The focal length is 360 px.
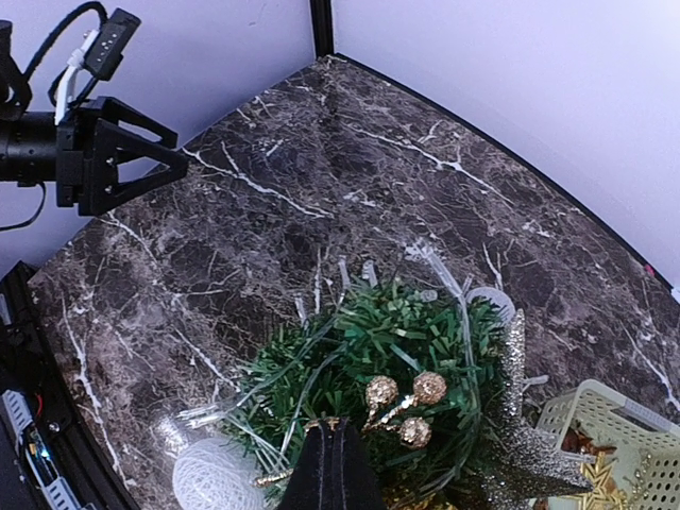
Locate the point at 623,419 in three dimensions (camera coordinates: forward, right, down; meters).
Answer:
(0.277, 0.317, 0.176)

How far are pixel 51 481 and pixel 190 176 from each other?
1.611 feet

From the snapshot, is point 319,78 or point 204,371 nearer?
point 204,371

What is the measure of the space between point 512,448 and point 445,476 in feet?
0.08

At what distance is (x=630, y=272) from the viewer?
1.333 ft

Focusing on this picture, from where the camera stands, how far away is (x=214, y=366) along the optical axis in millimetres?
390

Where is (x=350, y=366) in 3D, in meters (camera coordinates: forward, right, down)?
(0.136, 0.008, 0.042)

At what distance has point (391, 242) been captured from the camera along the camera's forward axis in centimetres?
45.1

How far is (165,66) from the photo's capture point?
1.580 ft

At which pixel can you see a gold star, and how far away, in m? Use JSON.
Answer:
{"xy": [521, 451], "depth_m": 0.094}

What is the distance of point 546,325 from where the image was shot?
0.39 meters

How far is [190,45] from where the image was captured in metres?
0.49

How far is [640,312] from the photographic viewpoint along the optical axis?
0.38 m

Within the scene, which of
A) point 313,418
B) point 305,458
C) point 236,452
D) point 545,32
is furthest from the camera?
point 545,32

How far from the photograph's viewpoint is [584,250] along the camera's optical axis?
0.43m

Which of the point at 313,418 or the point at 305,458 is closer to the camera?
the point at 305,458

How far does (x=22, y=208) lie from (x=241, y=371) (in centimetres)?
43.7

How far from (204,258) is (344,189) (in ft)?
0.69
